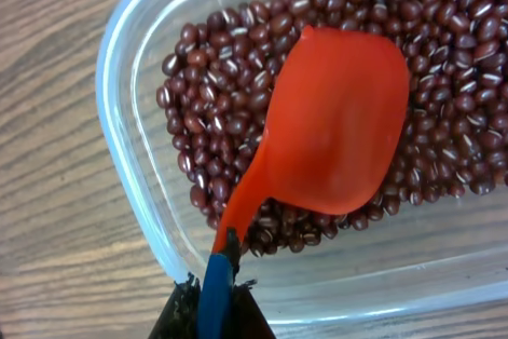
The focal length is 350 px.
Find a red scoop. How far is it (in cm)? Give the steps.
Pixel: (318, 167)
Edges: (264, 131), (382, 178)
Span in pixels = √((382 − 264)² + (178 − 131)²) = 127 px
True span ≈ 4.2 cm
Depth = focal length × true span ÷ span in pixels = 350 × 4.2 ÷ 127 = 11.6 cm
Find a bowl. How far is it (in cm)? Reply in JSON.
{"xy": [471, 248], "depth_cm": 16.3}
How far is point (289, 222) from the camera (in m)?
0.131
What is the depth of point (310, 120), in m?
0.109
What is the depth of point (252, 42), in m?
0.119
